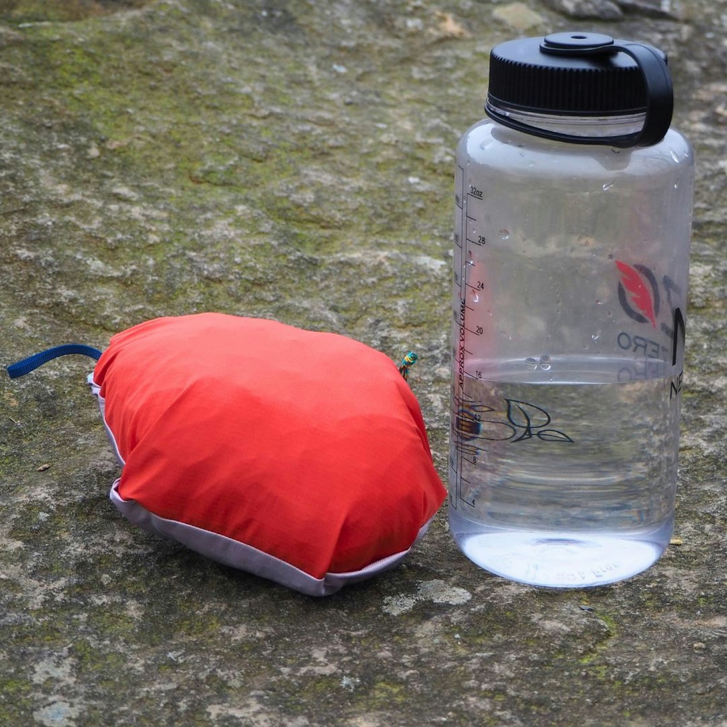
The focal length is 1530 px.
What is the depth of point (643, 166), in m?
0.575
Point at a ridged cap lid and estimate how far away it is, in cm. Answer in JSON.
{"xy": [566, 76], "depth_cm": 54.0}
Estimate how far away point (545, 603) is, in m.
0.578
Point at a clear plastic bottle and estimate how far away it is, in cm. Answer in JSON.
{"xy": [567, 317], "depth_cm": 59.8}
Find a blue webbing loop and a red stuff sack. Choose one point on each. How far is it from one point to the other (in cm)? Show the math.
Blue webbing loop: at (49, 357), depth ≈ 65.9 cm
Red stuff sack: at (267, 448), depth ≈ 55.6 cm
Offset across the image ≈ 10.6 cm
Depth offset = 65.9 - 55.6 = 10.3 cm
Straight-line distance = √(offset across the image² + depth offset²) = √(10.6² + 10.3²) = 14.8 cm
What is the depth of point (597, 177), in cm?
57.6
